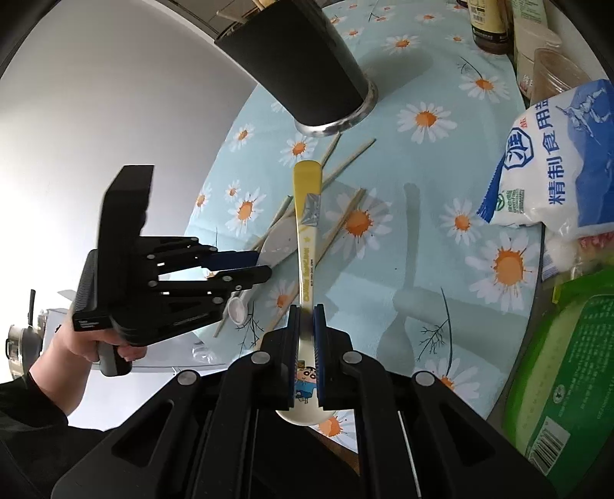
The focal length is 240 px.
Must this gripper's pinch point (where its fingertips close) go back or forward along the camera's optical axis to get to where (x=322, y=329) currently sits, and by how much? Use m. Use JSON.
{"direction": "back", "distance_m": 0.031}

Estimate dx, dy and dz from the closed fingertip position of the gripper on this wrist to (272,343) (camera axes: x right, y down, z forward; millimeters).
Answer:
(-14, 0, -38)

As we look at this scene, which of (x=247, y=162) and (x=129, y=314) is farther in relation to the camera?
(x=247, y=162)

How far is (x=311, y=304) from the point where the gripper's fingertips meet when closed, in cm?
1.5

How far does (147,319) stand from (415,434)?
0.518 ft

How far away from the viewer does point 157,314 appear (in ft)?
0.438

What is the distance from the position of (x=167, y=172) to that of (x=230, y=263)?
1.325 m

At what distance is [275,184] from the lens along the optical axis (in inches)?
10.90

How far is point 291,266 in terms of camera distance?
0.233m

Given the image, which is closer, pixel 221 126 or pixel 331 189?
pixel 331 189

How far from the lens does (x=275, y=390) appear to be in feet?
0.221

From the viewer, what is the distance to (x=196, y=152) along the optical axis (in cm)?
130.1

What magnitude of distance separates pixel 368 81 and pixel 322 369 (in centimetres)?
29.7

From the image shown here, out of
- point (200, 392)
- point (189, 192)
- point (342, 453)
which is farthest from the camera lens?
point (189, 192)

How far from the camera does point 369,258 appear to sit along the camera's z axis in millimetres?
191

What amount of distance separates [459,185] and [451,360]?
138mm

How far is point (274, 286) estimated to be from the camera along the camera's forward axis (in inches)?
9.39

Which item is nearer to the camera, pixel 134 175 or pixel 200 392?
pixel 200 392

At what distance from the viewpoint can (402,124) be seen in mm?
200

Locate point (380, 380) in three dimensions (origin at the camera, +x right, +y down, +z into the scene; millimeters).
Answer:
(25, 41, 66)

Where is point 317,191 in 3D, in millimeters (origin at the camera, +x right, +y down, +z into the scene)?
(7, -31, 112)

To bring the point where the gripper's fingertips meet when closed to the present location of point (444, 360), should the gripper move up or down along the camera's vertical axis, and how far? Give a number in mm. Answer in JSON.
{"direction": "down", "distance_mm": 41}

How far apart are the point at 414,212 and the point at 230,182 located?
0.267 metres

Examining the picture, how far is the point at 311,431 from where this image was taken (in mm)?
176

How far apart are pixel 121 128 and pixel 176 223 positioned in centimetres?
71.9

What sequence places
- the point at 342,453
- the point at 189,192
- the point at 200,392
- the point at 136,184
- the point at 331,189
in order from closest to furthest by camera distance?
1. the point at 200,392
2. the point at 136,184
3. the point at 342,453
4. the point at 331,189
5. the point at 189,192

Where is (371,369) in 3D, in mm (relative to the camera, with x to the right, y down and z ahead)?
(23, 39, 72)
